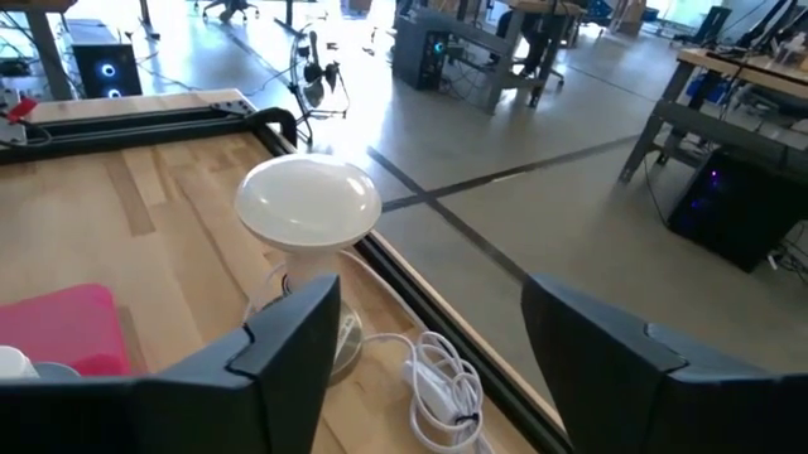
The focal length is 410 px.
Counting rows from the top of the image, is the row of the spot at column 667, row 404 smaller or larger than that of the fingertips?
larger
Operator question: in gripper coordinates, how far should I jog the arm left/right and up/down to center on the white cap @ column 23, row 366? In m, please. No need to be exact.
left: 0.15 m; down: 0.05 m
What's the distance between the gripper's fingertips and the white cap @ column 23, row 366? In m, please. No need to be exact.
0.16 m
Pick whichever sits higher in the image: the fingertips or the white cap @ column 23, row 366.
the fingertips
